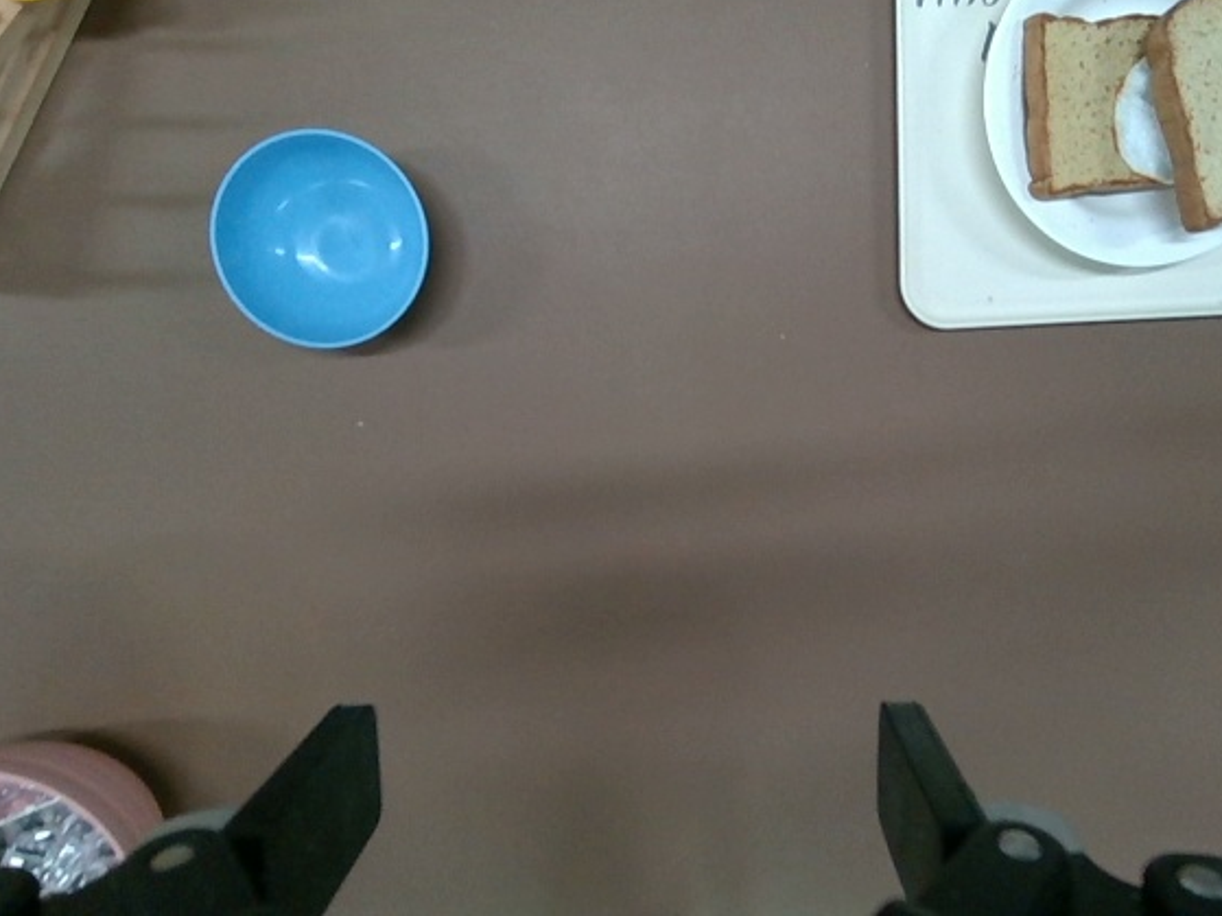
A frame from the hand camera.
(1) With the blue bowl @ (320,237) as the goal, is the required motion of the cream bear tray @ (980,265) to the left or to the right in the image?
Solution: left
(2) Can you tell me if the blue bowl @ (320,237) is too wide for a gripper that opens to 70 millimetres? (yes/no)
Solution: Yes.
